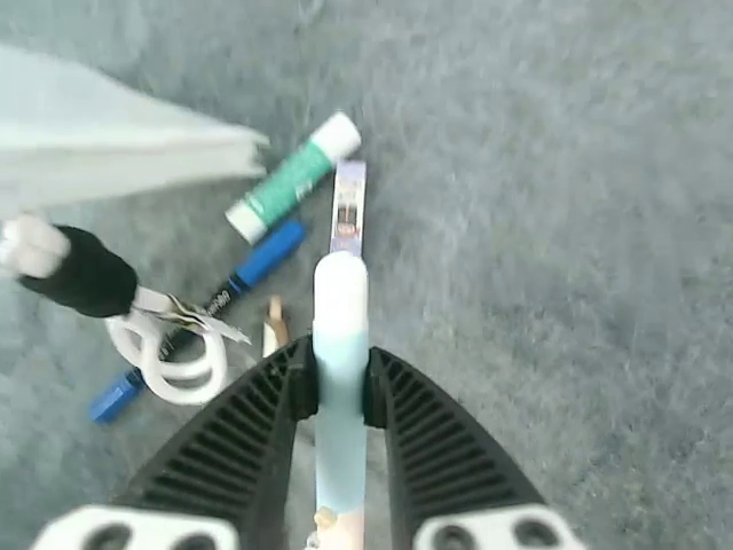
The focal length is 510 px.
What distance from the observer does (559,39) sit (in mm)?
304

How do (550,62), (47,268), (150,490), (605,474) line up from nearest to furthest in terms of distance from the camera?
(150,490) → (47,268) → (605,474) → (550,62)

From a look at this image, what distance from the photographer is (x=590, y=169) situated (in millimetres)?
286

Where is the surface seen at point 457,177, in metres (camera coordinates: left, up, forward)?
(-0.044, 0.054, 0.284)

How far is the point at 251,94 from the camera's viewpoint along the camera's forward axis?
0.30 meters

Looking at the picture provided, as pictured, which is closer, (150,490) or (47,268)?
(150,490)

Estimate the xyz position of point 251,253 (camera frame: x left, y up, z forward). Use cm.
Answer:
(6.8, 1.2, 27.7)

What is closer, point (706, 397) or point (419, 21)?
point (706, 397)

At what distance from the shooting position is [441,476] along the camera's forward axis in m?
0.09

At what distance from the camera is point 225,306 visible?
0.26 m

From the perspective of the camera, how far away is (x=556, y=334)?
0.877 ft

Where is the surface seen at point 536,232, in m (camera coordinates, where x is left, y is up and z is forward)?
(-0.086, 0.024, 0.278)

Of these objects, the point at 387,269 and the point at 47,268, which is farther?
the point at 387,269

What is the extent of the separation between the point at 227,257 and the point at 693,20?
1.000ft

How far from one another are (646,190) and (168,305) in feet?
0.83

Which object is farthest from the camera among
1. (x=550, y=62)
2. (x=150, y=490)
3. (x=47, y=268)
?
(x=550, y=62)

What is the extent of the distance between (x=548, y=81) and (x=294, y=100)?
14.6 centimetres

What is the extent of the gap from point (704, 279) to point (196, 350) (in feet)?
0.88

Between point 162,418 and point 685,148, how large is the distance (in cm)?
31.4

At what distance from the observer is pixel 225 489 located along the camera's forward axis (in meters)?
0.08

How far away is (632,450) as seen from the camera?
0.26 metres

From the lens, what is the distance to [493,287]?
0.893 ft

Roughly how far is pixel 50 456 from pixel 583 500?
263 millimetres
